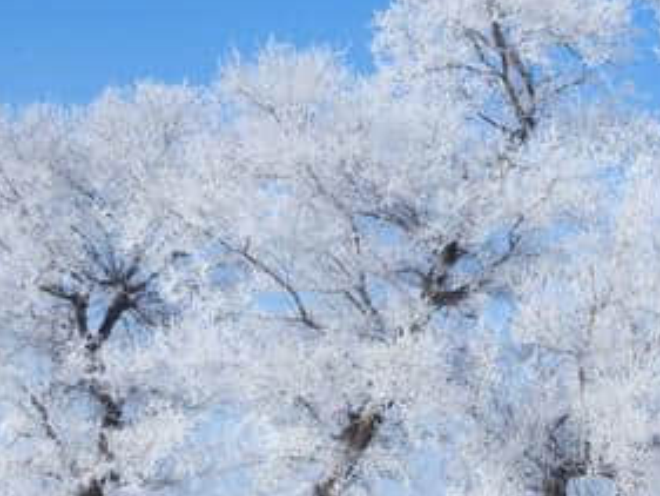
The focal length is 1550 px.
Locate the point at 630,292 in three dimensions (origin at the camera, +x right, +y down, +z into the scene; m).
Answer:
(5.23, 0.79, 26.78)

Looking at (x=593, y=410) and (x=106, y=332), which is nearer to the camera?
(x=593, y=410)

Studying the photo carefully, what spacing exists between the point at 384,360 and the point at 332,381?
4.35ft

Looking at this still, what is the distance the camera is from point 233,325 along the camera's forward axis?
94.0ft

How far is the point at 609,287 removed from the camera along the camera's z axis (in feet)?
88.3

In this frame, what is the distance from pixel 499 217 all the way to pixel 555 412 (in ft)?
12.0

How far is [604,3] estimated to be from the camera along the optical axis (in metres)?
29.7

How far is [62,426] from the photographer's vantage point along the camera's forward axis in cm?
3124

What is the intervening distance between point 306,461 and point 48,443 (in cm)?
565

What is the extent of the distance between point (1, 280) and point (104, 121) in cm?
476

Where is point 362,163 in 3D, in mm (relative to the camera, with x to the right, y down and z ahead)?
(596, -1538, 28244)

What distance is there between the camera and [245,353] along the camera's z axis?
2788 centimetres

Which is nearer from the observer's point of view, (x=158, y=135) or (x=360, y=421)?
(x=360, y=421)

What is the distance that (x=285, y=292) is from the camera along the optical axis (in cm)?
2894

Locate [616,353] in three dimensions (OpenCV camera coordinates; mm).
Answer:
(4959, 1843, 26705)

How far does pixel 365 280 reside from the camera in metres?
28.8

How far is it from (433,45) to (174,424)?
8723 mm

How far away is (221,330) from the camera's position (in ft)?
92.9

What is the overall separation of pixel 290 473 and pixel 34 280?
7.08 metres

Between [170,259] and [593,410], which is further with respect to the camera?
[170,259]

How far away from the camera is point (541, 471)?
91.6ft
